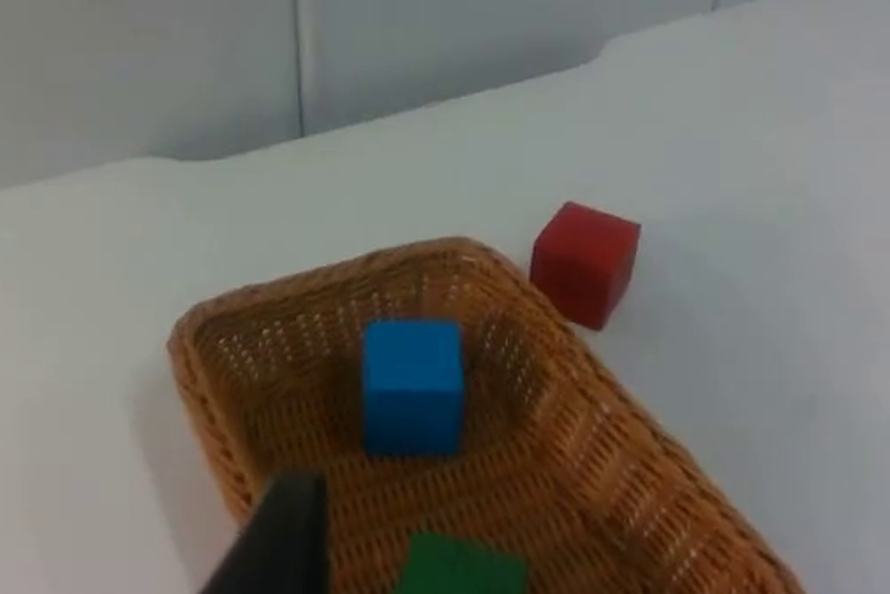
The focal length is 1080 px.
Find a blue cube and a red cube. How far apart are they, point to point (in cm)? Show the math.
Blue cube: at (415, 363), depth ≈ 53.9 cm
Red cube: at (582, 259), depth ≈ 62.4 cm
Difference across the image ≈ 11.5 cm
Depth difference = 62.4 − 53.9 = 8.5 cm
Straight-line distance = √(difference across the image² + depth difference²) = √(11.5² + 8.5²) = 14.3 cm
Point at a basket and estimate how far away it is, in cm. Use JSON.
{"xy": [566, 478], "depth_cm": 54.3}
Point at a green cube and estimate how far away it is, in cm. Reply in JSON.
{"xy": [460, 593], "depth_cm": 43.3}
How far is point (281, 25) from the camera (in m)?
0.793
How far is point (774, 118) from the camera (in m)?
0.842
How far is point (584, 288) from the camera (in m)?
0.633
